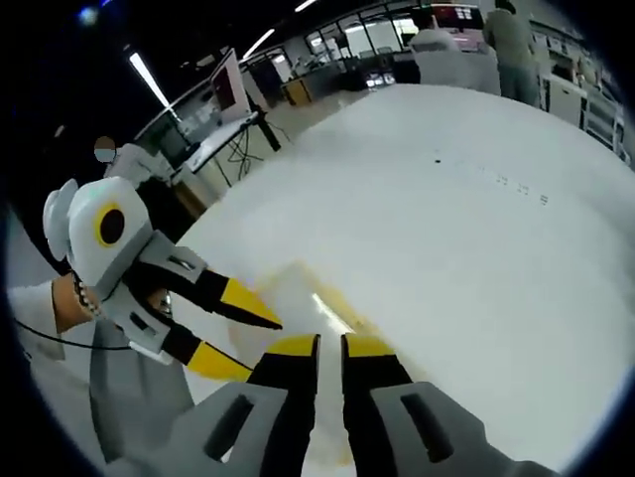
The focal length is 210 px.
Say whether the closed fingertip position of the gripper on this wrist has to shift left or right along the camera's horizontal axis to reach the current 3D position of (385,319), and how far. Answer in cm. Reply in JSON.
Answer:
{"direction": "right", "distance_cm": 5.3}

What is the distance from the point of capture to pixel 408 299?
0.698ft

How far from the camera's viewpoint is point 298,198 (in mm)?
410

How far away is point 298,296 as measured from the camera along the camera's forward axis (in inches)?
10.61

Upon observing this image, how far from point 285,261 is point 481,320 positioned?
0.276 m

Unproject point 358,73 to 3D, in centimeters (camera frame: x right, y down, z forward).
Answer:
(73.8, -381.5, 357.3)

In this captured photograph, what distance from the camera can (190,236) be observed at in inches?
20.82

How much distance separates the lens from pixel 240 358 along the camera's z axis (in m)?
0.239

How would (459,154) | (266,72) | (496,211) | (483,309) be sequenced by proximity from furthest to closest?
(266,72), (459,154), (496,211), (483,309)

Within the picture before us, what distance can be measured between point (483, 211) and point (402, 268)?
15.2cm

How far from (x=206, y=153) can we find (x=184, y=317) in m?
0.463

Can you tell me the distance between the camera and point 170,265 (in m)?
0.124

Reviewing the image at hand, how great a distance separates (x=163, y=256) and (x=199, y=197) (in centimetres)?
208.6

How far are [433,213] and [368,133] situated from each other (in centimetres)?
32.6

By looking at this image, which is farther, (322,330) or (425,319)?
(322,330)

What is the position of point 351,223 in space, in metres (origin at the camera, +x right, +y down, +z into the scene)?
(0.039, -0.029, 0.314)

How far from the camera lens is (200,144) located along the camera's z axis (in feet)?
2.302

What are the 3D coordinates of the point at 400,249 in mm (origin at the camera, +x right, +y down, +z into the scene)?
(94, 10, 255)

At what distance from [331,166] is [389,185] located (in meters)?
0.158

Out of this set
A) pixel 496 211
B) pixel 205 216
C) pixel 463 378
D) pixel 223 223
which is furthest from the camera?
pixel 205 216

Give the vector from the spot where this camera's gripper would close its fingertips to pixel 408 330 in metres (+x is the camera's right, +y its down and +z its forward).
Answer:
(0.074, 0.036, 0.065)

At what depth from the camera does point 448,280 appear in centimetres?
20.5

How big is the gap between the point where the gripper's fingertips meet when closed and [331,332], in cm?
10.6

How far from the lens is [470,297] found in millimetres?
182

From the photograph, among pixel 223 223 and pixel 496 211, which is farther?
pixel 223 223

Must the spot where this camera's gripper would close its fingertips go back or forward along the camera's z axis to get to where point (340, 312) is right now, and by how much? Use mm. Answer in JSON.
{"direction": "forward", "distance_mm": 107}

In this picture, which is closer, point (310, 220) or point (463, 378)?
point (463, 378)
